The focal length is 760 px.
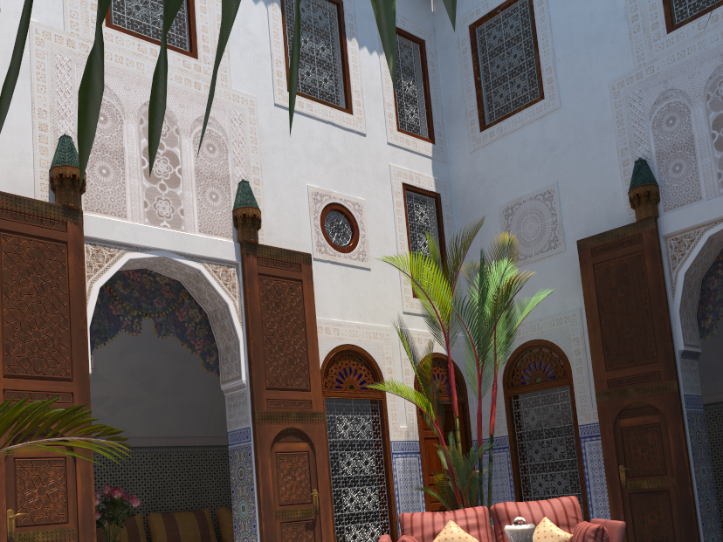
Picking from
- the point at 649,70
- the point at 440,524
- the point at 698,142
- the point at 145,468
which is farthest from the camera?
the point at 145,468

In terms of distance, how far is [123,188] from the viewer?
471 cm

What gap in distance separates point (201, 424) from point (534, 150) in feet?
12.6

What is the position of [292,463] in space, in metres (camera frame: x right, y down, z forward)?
(-0.45, 1.26, 4.90)

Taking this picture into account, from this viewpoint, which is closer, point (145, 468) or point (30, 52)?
point (30, 52)

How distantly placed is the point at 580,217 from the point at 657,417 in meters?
1.63

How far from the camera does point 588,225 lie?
587 centimetres

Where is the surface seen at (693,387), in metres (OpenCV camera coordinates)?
(2.26, 0.79, 5.22)

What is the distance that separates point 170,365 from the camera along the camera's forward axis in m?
7.15

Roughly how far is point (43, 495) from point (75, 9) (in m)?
2.89

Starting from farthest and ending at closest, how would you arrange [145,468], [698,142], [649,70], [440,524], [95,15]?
[145,468] > [649,70] > [698,142] > [95,15] > [440,524]

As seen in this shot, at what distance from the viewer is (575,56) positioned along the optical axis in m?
6.21

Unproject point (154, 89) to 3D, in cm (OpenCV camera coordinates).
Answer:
(-32, -27, 122)

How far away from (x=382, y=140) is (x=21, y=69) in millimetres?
2862

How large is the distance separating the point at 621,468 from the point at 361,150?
10.2ft

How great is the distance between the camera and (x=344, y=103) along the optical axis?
6.31 meters

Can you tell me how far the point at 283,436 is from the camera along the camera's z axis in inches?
193

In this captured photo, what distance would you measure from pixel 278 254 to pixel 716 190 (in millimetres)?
2901

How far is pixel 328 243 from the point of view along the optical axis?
18.9ft

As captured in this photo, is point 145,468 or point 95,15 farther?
point 145,468

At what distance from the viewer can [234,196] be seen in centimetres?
527

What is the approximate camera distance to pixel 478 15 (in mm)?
7015

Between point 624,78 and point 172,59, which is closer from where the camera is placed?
point 172,59
